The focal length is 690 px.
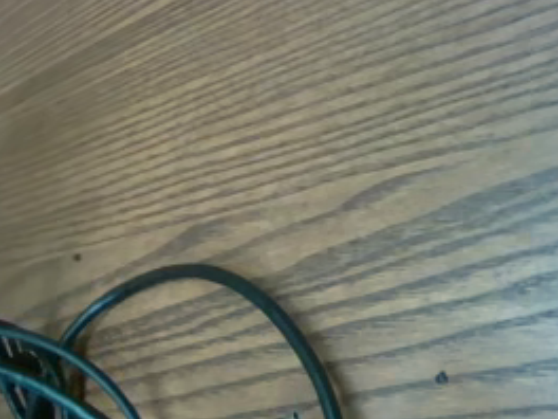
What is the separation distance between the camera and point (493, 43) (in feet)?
0.624

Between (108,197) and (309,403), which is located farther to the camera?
(108,197)

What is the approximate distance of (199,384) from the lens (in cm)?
22.9

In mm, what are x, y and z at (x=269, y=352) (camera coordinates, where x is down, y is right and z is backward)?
(45, -3, -214)

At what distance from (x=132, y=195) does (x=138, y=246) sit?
0.021 meters

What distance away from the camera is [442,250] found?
0.187 m

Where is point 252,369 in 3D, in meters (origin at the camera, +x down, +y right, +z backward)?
(0.051, -0.009, -0.217)

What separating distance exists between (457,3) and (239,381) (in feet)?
0.432

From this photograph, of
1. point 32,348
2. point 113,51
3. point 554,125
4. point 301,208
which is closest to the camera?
point 554,125

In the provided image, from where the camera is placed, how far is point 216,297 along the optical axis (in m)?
0.232

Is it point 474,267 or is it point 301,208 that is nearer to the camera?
point 474,267

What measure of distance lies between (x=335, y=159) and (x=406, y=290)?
0.048 meters

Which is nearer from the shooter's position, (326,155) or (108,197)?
(326,155)

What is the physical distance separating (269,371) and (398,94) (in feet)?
0.304

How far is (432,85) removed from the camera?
199mm

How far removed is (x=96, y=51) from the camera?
301 mm

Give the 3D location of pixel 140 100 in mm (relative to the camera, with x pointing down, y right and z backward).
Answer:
(-43, -56, -276)

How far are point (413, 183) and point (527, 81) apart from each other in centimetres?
4.0

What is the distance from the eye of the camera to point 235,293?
227 mm

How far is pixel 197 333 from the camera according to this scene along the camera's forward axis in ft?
0.768

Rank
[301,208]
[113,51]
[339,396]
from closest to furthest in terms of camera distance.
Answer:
[339,396]
[301,208]
[113,51]

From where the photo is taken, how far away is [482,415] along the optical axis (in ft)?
0.562
